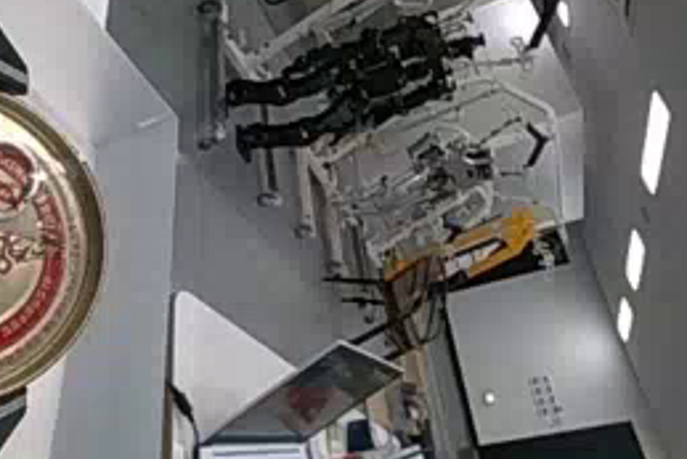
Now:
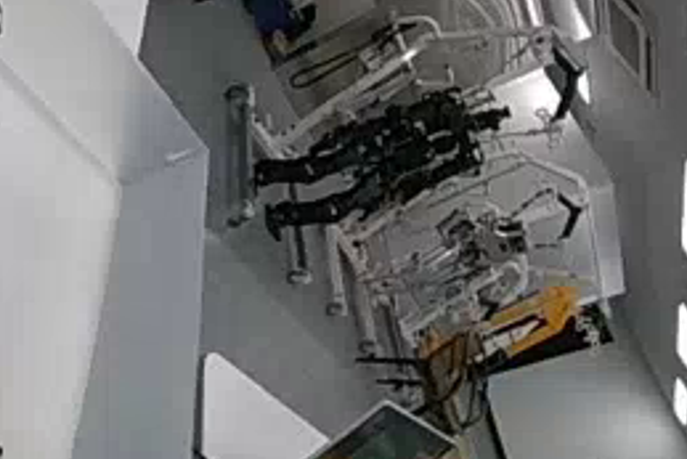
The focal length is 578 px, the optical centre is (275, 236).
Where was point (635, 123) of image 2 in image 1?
[609, 51]
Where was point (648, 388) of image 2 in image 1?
[596, 306]
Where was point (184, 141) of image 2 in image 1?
[151, 109]
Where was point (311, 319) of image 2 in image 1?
[280, 242]
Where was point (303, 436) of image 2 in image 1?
[268, 363]
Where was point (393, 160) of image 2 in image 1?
[366, 84]
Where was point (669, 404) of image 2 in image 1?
[613, 321]
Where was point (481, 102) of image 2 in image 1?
[456, 28]
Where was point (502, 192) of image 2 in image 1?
[473, 118]
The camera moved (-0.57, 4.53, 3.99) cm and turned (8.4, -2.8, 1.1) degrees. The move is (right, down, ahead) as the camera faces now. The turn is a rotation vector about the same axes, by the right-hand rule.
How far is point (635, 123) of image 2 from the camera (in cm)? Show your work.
Same point in image 1: (609, 51)
Lens distortion: small
Corrected for the turn = (609, 51) rotated by (-8.4, 2.8, -1.1) degrees = (632, 130)
Parallax in y = 130 - 123 = 7 px, too small to triangulate
Depth by eye ≈ 486.1 cm
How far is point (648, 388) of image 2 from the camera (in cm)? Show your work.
Same point in image 1: (596, 306)
Lens distortion: small
Corrected for the turn = (596, 306) rotated by (-8.4, 2.8, -1.1) degrees = (646, 391)
Parallax in y = 391 - 388 = 3 px, too small to triangulate
Depth by eye ≈ 608.0 cm
